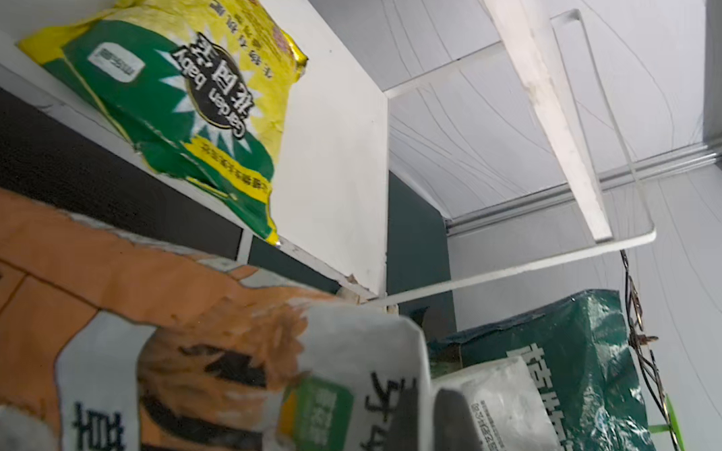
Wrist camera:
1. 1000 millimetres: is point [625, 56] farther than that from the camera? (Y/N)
N
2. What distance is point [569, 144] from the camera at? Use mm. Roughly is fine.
192 millimetres
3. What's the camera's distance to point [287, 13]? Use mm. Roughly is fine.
331 millimetres
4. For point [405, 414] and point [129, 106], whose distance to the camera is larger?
point [129, 106]
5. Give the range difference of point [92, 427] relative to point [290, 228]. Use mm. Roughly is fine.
-172 millimetres
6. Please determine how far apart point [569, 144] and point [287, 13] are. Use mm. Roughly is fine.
232 millimetres
